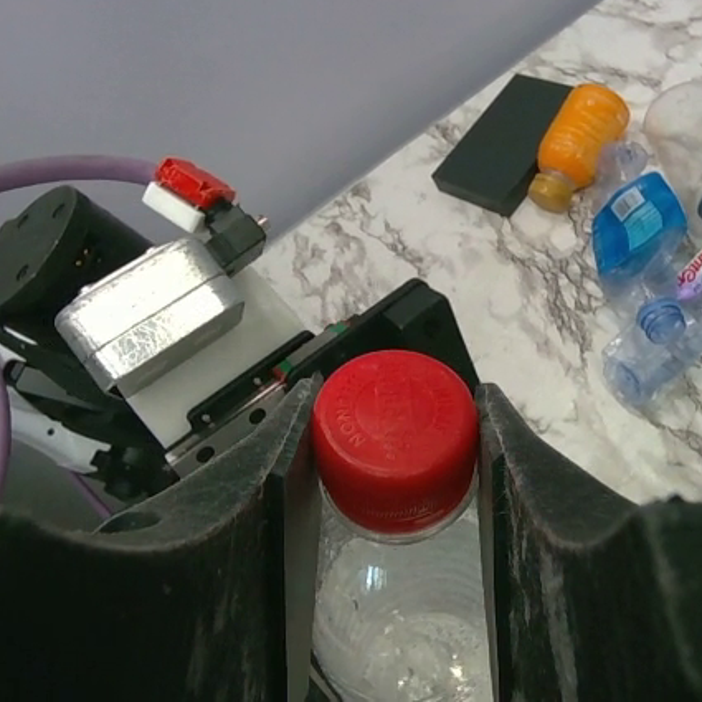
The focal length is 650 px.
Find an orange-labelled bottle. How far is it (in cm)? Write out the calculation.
Position in the image: (592, 116)
Opposite edges: (538, 203), (611, 90)
Span in pixels = sqrt((611 - 538)**2 + (203 - 90)**2) = 135 px
True span ~ 12.2 cm
Depth = focal length * true span / span in pixels = 650 * 12.2 / 135 = 58.7 cm
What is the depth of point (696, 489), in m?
0.458
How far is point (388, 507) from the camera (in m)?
0.115
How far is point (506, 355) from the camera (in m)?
0.572
